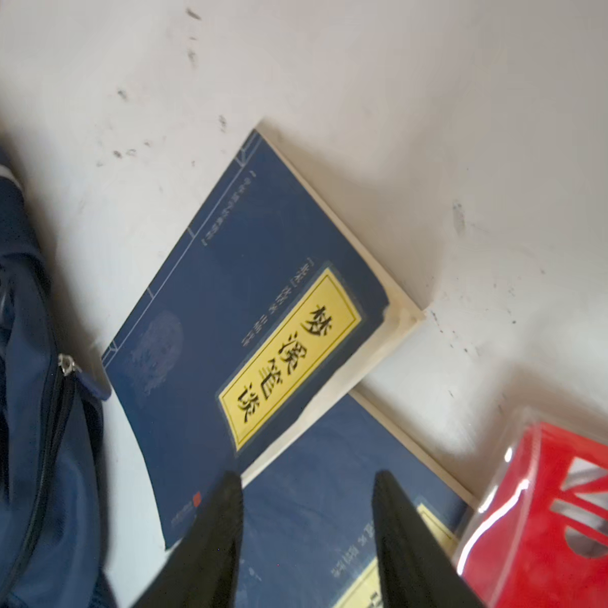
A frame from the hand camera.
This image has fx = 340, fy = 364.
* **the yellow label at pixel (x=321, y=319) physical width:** 2.9 centimeters.
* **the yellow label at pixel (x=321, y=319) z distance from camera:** 16.8 centimeters.
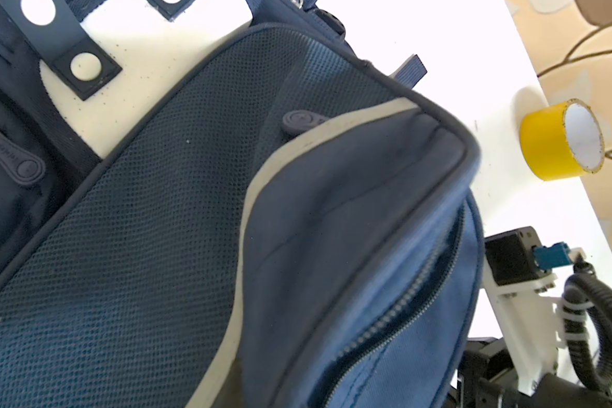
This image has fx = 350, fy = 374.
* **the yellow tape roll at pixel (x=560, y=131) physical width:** 9.7 centimeters.
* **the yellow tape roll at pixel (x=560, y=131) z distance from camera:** 41.3 centimeters.
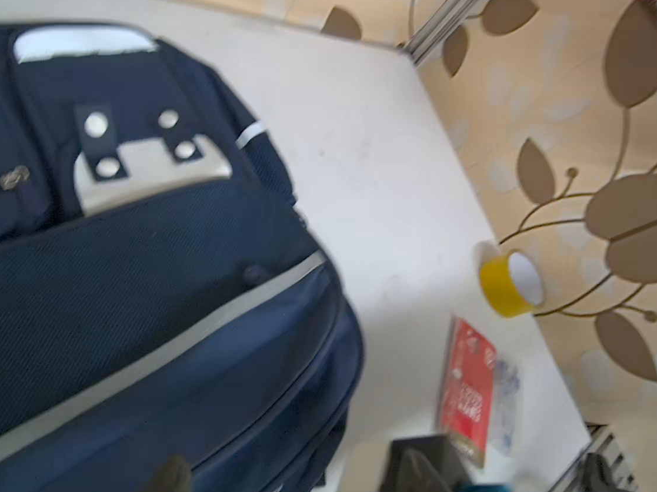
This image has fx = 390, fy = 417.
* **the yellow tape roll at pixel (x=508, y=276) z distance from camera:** 57.3 centimeters.
